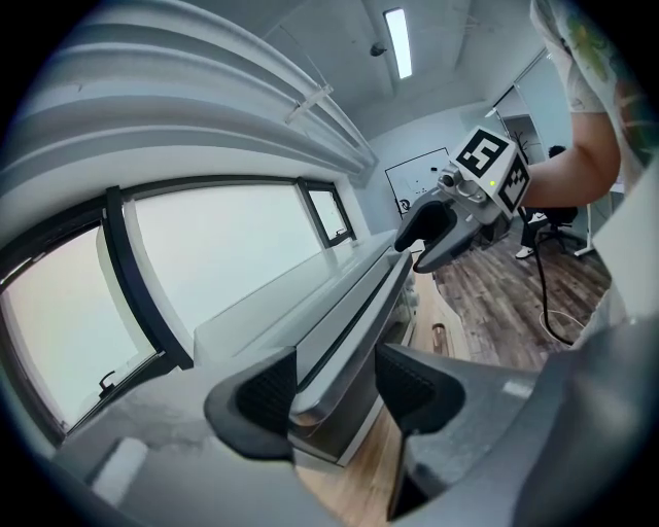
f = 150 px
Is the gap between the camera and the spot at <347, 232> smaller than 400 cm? yes
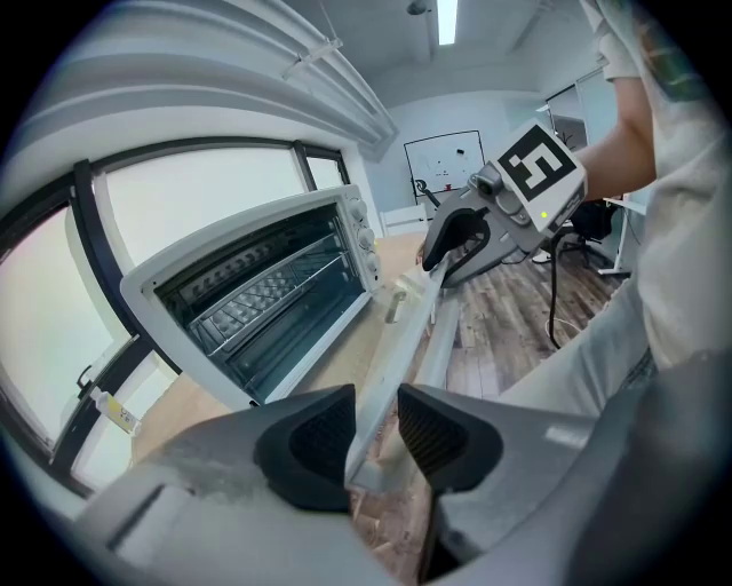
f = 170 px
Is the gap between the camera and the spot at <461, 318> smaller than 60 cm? no
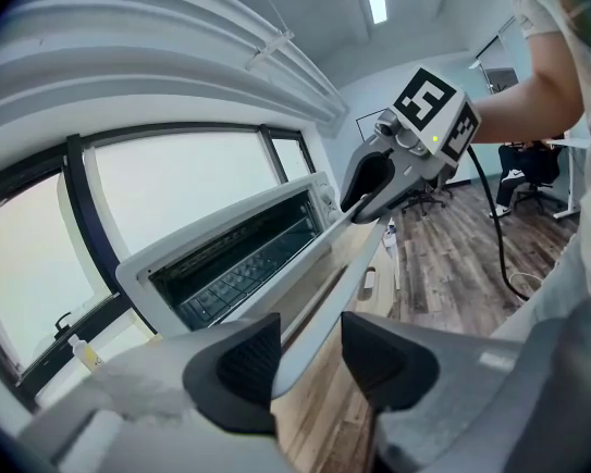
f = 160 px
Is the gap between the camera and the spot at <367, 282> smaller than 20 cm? no
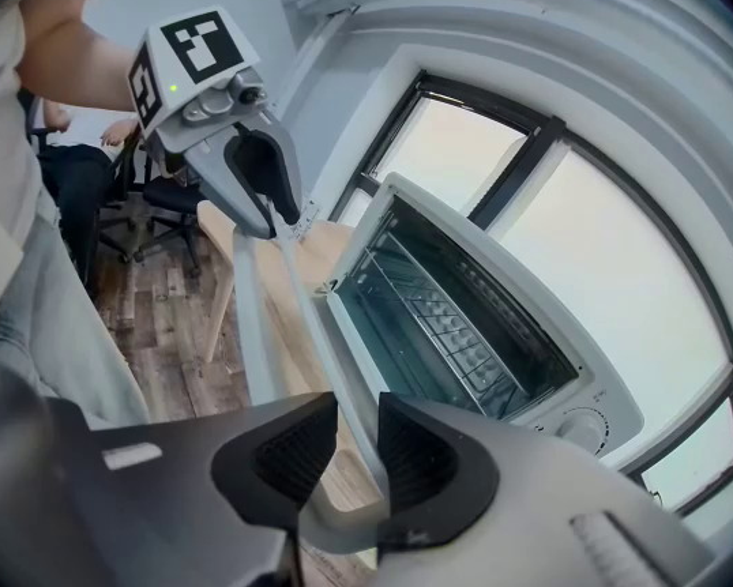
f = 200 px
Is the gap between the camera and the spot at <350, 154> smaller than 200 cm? yes
